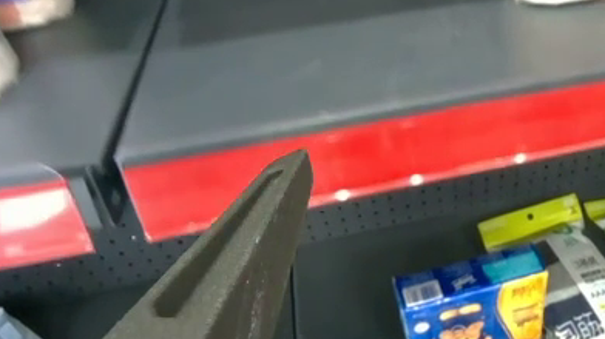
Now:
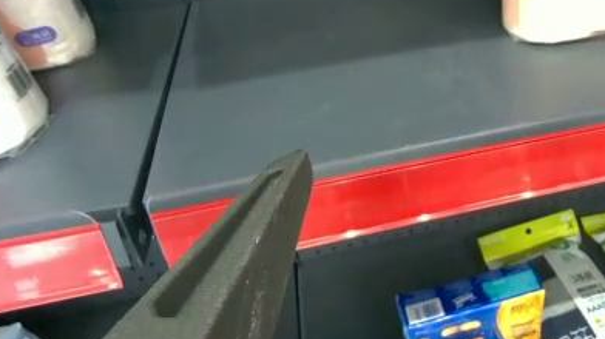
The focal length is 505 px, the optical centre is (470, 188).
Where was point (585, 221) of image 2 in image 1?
[588, 206]
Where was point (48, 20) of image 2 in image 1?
out of view
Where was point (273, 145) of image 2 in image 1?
[258, 101]
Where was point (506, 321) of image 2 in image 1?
[508, 305]
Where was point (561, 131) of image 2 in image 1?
[566, 86]
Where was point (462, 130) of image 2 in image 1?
[460, 84]
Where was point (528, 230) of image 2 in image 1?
[530, 215]
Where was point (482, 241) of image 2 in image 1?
[482, 226]
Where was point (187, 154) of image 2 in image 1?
[165, 110]
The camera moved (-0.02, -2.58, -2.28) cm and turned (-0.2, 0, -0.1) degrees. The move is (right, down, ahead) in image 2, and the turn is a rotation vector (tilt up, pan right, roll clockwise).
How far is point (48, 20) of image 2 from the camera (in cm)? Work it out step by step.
Match in image 1: out of view, so can't triangulate
Depth by eye ≈ 39.1 cm
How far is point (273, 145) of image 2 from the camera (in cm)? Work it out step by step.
Match in image 1: (258, 101)
Lens distortion: small
With the camera's turn undone = (258, 101) rotated by (0.2, 0, 0.1) degrees = (258, 99)
Disparity in y = 99 - 145 = -46 px
Pixels from centre = 99 - 188 = -89 px
Depth = (focal length · move down - pixels from centre · move ahead) / disparity = (505 · (-2.58) - (-89) · (-2.28)) / (-46) = (-1302.9 - 202.92) / (-46) = -1505.82 / (-46) = 32.7 cm
